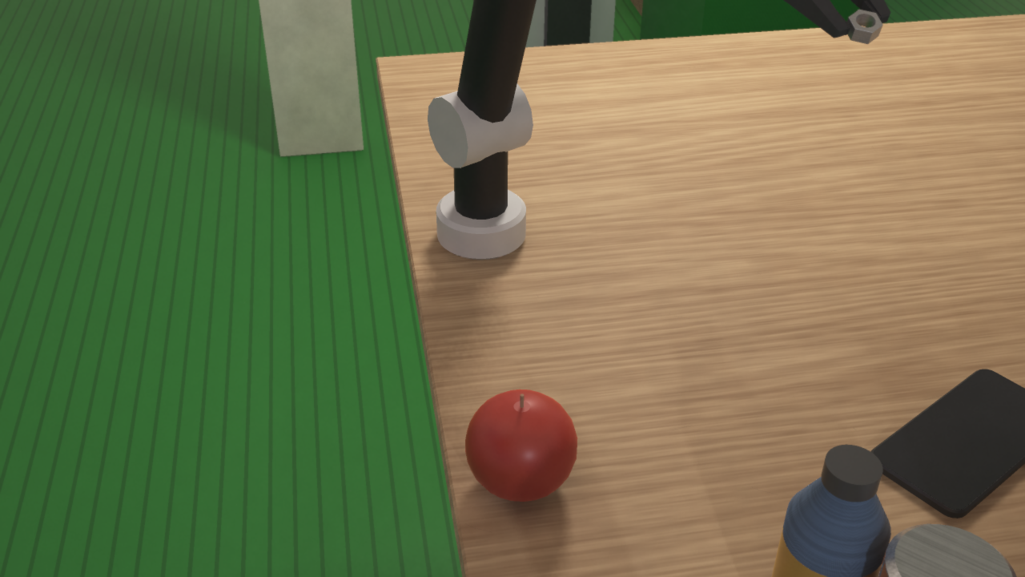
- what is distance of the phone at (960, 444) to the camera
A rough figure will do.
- I'd estimate 0.79 metres.
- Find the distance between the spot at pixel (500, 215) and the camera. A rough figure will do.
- Depth: 0.99 metres.
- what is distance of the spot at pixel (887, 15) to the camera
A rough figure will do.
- Somewhere near 0.59 metres.
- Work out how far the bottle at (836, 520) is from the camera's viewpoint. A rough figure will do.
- It's roughly 0.58 metres from the lens.
